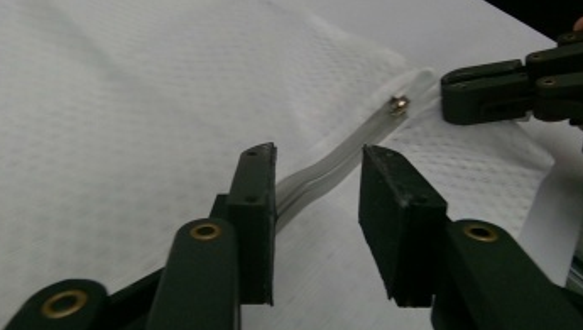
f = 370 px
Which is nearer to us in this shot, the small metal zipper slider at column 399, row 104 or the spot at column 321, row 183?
spot at column 321, row 183
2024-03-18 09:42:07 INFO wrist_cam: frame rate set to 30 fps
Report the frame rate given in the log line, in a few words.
30 fps
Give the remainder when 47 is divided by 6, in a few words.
The remainder is 5.
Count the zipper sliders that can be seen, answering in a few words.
One zipper slider.
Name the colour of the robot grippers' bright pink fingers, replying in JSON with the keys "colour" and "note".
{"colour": "dark green or black", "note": "The gripper fingers are not bright pink; they are very dark."}
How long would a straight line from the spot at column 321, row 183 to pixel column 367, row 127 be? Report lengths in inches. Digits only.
2.1
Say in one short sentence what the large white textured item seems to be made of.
It seems to be made of fabric.
